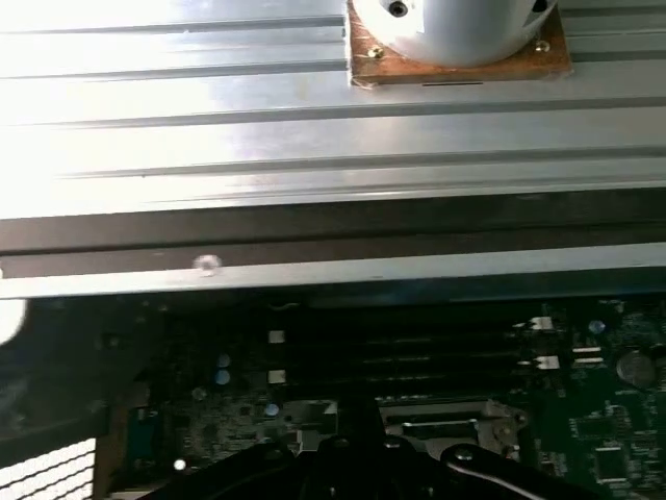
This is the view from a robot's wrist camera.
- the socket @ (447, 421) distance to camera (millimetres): 220
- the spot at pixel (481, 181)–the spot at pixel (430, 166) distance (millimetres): 36
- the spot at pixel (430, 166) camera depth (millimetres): 280
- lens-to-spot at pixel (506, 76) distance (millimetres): 291
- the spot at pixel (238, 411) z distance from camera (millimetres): 223
